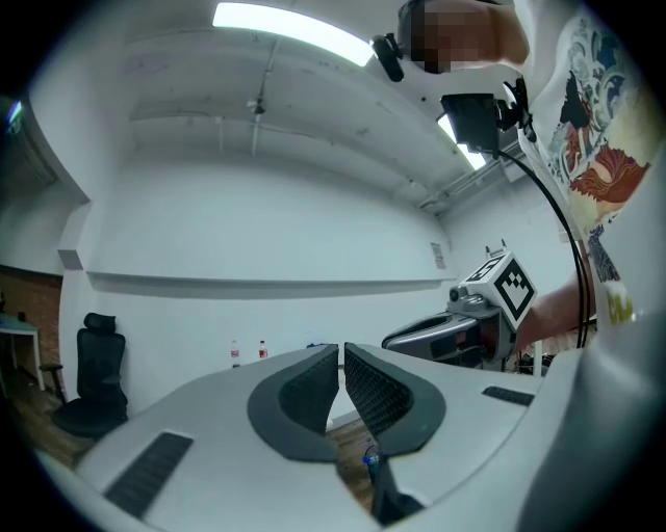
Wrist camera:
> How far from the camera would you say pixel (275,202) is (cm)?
158.4 centimeters
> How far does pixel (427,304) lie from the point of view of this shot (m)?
2.444 meters
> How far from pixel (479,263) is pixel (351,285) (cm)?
281.2 centimeters
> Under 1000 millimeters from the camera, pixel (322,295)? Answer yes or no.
no
